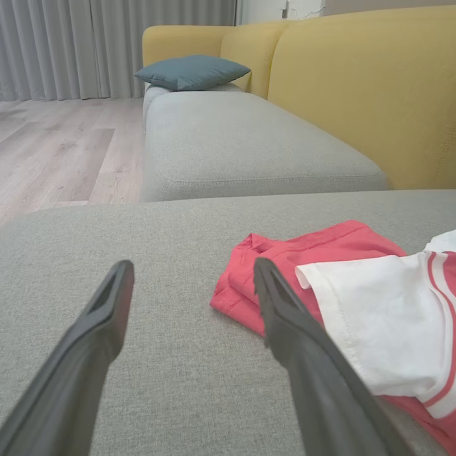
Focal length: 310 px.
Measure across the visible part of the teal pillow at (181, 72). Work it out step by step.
True span ≈ 64.4 cm
Edge pixels: (135, 74), (249, 71)
Span in the image = √((249 - 135)² + (74 - 71)²) = 114 px
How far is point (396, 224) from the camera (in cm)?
39.9
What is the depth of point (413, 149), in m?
0.681
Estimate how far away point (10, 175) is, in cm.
152.9
